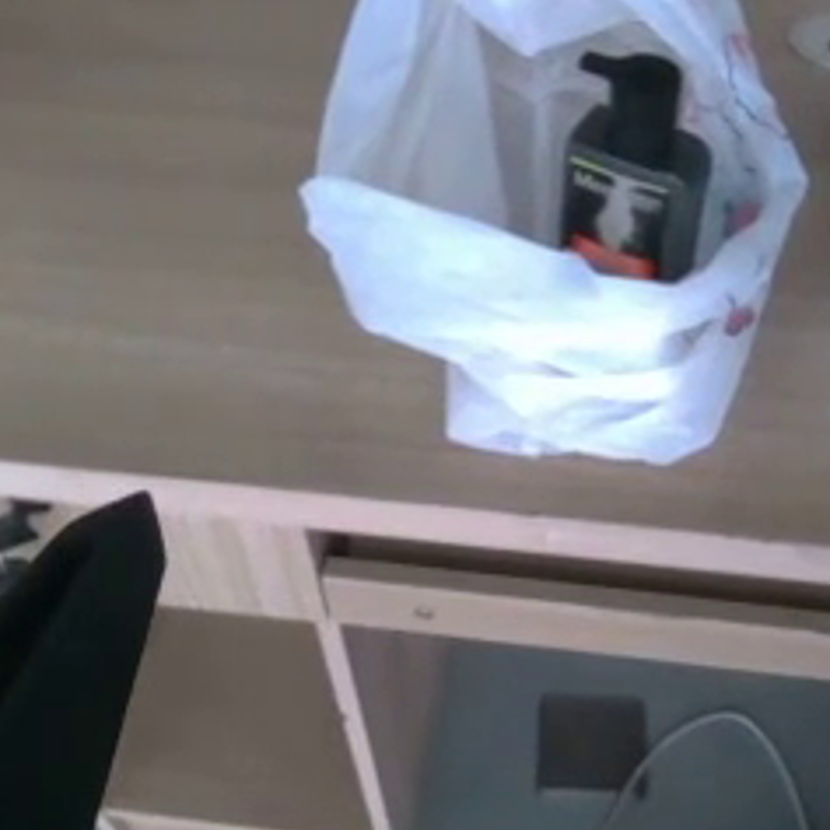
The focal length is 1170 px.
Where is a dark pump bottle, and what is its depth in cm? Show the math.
Position in the image: (635, 173)
Edge pixels: (570, 153), (708, 177)
Apparent size = sqrt((708 - 570)^2 + (177 - 153)^2) = 140 px
Physical size ≈ 6.3 cm
Depth = focal length * physical size / apparent size = 1170 * 6.3 / 140 = 52.6 cm
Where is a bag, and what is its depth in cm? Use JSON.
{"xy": [597, 358], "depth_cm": 47.3}
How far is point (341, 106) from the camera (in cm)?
51.7
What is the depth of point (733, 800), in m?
1.21
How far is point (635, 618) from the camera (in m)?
0.62
